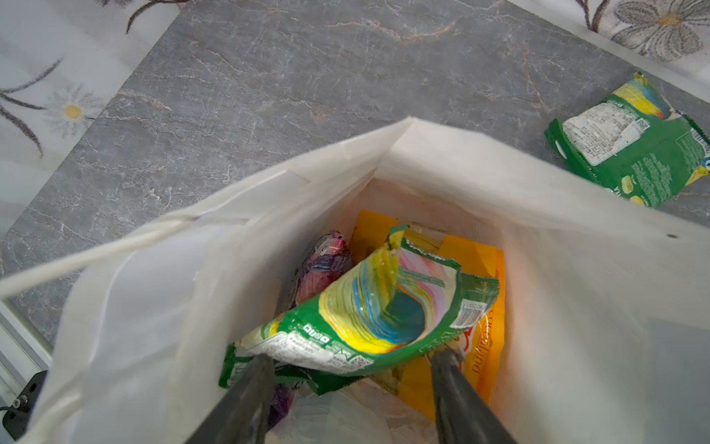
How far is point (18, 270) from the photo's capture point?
382 mm

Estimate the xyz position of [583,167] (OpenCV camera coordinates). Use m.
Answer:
(0.245, -0.056, 0.304)

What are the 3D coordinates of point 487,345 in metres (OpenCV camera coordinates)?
(0.095, 0.083, 0.208)

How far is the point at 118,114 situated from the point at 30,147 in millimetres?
129

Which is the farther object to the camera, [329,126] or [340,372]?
[329,126]

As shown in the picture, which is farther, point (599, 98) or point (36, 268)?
point (36, 268)

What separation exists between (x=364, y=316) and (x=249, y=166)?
29.6cm

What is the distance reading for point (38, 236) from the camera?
0.386m

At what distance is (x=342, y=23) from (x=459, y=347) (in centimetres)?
40.4

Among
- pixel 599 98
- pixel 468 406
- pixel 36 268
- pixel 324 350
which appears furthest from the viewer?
pixel 36 268

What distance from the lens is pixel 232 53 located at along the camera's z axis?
0.398 meters

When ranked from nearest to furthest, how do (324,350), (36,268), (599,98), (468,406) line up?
(468,406), (324,350), (599,98), (36,268)

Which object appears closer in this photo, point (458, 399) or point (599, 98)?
point (458, 399)

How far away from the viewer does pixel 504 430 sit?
6.2cm

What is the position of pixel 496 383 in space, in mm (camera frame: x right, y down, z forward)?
(100, 106, 206)

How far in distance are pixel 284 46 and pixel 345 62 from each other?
0.309 feet

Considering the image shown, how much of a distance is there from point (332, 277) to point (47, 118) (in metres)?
0.504

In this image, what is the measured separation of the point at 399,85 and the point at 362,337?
0.325 metres

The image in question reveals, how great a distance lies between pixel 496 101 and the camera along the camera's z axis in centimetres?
35.7

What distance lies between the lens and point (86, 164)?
39.4 cm

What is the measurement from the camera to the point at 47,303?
372 mm

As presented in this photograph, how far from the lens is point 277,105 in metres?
0.381

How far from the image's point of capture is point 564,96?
35.2 cm
